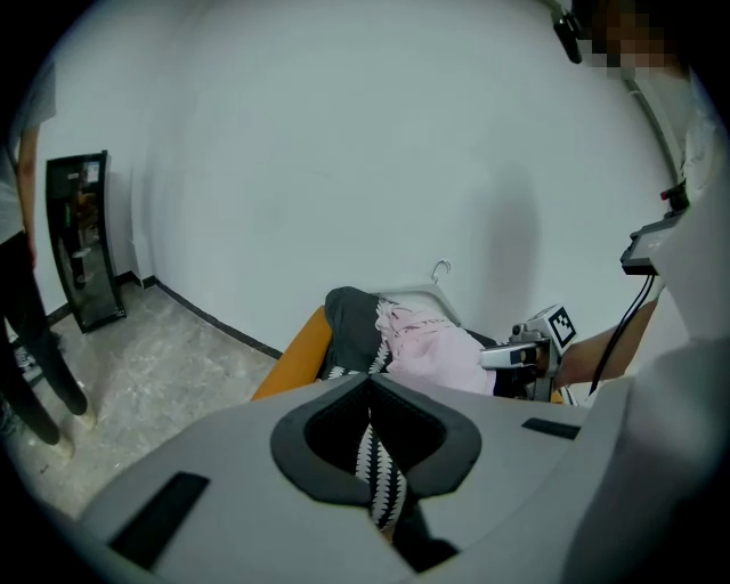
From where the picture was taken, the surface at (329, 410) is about 6.9 centimeters away.
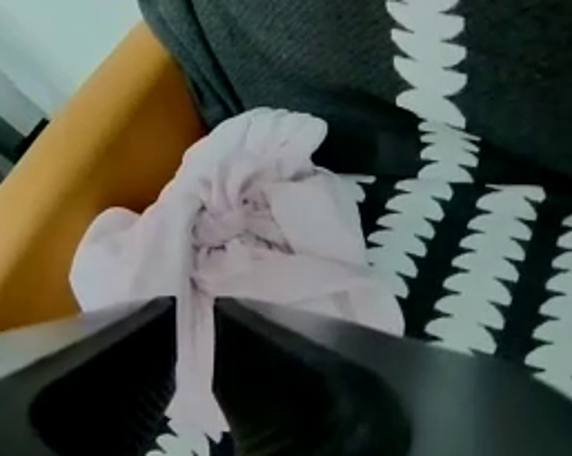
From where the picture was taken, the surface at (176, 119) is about 30.6 centimeters away.
